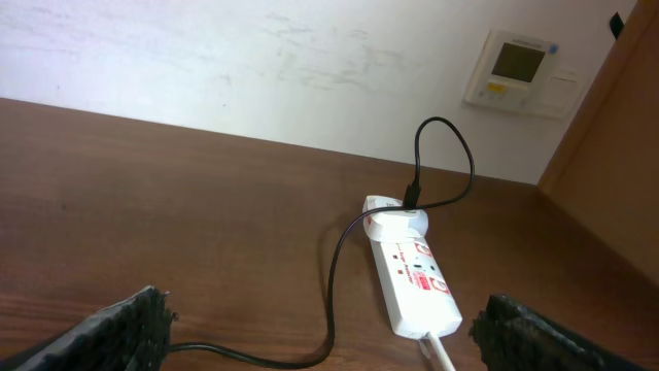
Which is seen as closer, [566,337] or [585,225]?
[566,337]

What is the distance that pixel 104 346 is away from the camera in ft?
0.228

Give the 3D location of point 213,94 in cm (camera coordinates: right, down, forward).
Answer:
(-19.4, -15.5, 57.2)

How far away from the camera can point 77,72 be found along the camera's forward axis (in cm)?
53.7

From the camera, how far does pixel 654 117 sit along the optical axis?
1.706 feet

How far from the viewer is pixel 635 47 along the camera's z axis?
56.8 centimetres

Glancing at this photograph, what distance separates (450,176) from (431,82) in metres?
0.186

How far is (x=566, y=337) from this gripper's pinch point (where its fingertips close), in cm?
5.6

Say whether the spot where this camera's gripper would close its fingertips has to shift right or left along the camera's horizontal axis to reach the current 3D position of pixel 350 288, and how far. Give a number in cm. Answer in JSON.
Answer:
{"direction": "right", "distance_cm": 2.5}

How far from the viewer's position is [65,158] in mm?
434

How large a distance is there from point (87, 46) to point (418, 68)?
0.541 meters

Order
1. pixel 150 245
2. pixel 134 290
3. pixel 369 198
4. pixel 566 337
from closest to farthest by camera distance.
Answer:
1. pixel 566 337
2. pixel 134 290
3. pixel 150 245
4. pixel 369 198

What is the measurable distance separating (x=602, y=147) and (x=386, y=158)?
0.385 m

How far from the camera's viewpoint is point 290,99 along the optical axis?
1.931 ft

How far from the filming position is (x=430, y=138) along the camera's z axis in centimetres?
65.1

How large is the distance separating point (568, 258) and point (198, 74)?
0.643 m

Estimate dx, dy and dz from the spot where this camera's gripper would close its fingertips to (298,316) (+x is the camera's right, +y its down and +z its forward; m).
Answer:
(-0.025, 0.083, 0.203)

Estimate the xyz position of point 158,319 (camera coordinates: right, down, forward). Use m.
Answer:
(-0.046, 0.037, 0.090)

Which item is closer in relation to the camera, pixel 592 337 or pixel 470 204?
pixel 592 337

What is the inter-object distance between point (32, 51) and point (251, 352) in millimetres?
584

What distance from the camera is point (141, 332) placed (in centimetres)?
8.2

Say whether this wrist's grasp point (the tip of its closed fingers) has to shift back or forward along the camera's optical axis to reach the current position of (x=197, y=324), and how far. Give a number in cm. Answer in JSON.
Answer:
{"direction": "forward", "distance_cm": 17.5}

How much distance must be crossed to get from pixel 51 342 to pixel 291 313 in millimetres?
253

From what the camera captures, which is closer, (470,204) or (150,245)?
(150,245)

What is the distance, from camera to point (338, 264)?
370mm

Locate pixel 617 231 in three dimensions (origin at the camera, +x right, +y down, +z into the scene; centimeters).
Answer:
(47.8, 7.7, 54.4)

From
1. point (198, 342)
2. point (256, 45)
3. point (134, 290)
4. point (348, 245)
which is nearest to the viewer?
point (198, 342)
